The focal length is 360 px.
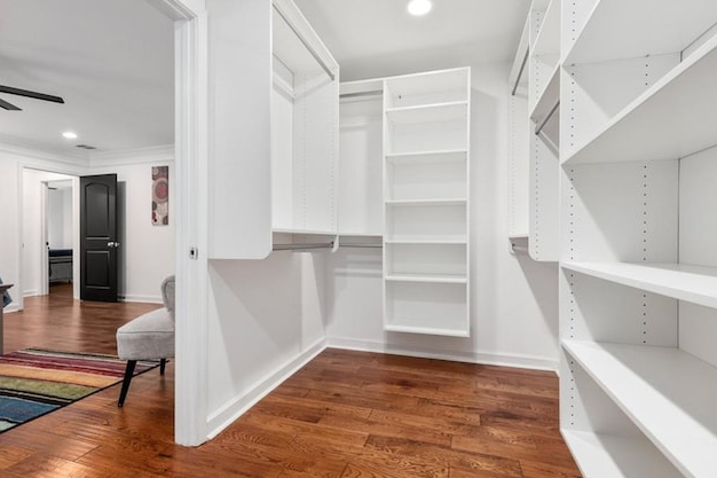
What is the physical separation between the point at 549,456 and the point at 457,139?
2206 mm

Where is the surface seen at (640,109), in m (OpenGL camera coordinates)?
(0.66, 0.30, -0.82)

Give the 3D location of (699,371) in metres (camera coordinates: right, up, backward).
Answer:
(1.00, -0.39, -1.04)

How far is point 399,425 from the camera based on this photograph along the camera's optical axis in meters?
1.92

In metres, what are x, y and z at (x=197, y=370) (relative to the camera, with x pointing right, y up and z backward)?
(-0.79, -0.64, -1.75)

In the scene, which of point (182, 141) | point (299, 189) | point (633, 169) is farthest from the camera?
point (299, 189)

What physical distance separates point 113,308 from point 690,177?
6182 mm

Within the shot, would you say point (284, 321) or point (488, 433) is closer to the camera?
point (488, 433)

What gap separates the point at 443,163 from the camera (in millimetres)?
2920

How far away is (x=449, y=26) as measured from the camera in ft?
7.85

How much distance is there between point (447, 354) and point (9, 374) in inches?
132

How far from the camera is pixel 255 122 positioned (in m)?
1.71

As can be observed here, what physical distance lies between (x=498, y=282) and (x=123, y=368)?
3.02m

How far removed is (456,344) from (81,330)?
12.9 ft

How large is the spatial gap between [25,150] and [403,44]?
18.8ft

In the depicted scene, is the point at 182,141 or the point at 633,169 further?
the point at 182,141

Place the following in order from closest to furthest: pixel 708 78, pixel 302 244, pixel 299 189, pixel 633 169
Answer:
pixel 708 78, pixel 633 169, pixel 302 244, pixel 299 189

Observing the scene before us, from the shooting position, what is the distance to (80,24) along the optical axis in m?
2.39

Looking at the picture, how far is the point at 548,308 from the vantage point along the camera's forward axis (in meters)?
2.75

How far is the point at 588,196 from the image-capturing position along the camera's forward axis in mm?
1274

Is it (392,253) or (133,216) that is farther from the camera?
(133,216)

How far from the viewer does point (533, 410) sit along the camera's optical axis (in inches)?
81.7

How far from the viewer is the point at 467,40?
2.55m
